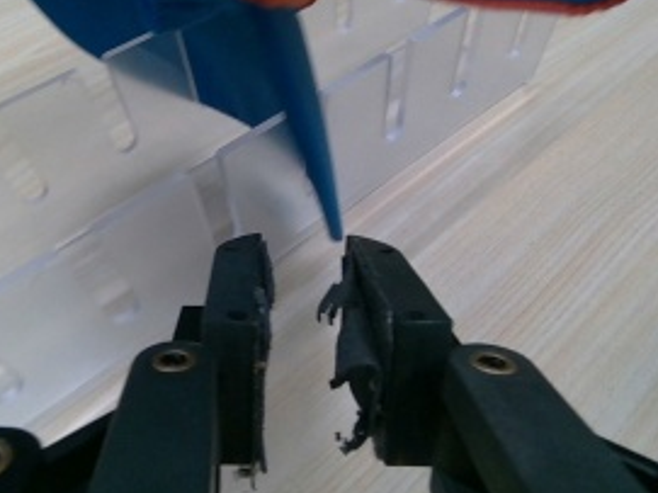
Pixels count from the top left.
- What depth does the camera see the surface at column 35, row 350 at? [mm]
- 133 mm
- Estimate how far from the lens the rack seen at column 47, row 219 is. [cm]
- 18.7 cm
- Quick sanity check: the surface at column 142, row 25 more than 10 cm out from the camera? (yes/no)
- yes
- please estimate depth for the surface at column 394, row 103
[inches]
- 7.6 in
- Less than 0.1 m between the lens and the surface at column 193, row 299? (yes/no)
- no
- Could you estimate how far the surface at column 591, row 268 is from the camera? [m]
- 0.208 m
